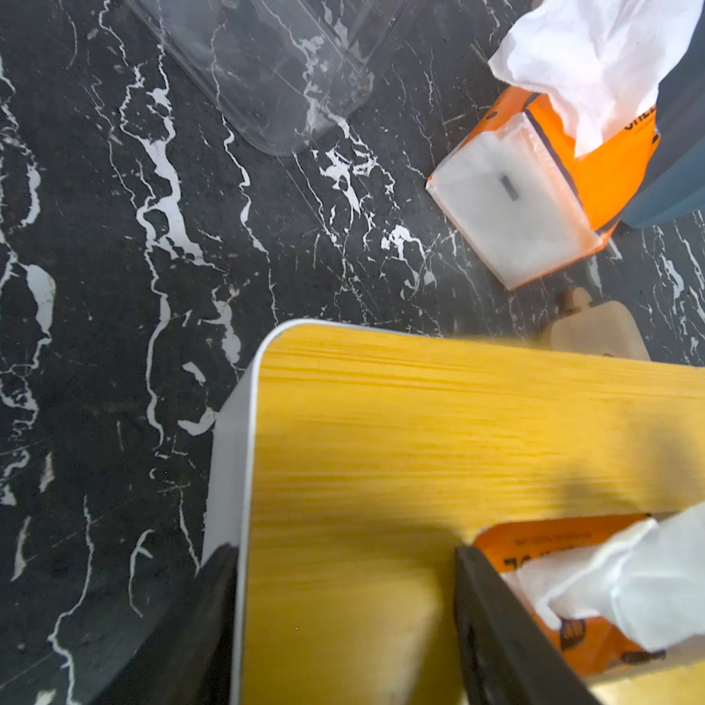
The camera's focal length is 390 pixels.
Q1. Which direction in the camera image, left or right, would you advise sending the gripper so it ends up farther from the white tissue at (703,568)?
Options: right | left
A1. left

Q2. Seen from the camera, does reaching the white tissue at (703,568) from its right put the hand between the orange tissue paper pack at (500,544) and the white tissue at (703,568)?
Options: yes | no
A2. no

